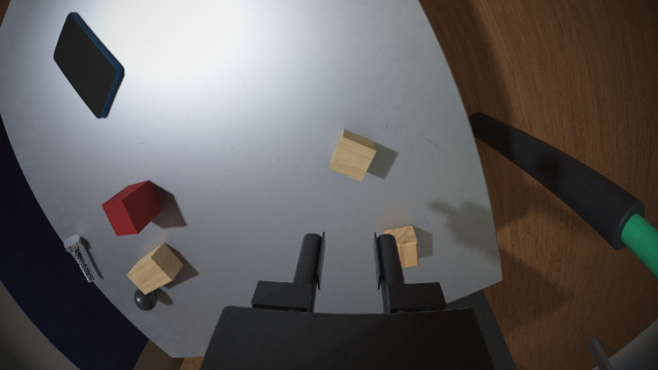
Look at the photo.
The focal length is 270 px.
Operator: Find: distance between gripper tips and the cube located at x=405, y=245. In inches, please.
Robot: 5
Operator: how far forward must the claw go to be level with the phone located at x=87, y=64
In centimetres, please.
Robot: 12
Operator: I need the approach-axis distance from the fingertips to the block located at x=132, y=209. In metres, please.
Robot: 0.08
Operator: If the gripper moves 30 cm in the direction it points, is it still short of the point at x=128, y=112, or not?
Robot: no
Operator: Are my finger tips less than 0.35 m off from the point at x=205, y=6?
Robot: yes
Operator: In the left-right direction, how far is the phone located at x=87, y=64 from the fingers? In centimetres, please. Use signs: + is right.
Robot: -31
